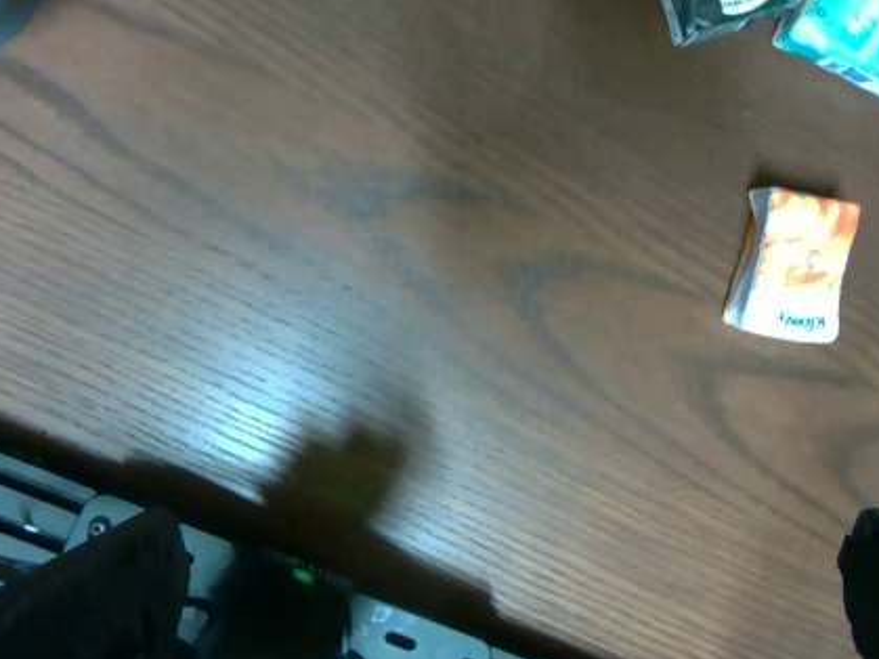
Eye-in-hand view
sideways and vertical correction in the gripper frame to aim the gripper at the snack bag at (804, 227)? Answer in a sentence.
The sideways and vertical offset from the gripper's axis to the snack bag at (804, 227) is 147 millimetres to the right and 39 millimetres down.
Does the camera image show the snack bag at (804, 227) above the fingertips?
Yes.
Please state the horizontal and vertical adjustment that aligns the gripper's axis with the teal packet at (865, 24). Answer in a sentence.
The in-plane displacement between the gripper axis and the teal packet at (865, 24) amounts to 178 millimetres to the right and 52 millimetres up.
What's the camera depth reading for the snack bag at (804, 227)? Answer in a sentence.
The distance from the camera to the snack bag at (804, 227) is 336 millimetres.
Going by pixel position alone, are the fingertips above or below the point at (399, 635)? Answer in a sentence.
In the image, the fingertips are above the point at (399, 635).
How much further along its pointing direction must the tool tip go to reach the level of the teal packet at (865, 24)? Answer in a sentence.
Moving straight along its axis, the tool tip reaches the level of the teal packet at (865, 24) after 296 millimetres.
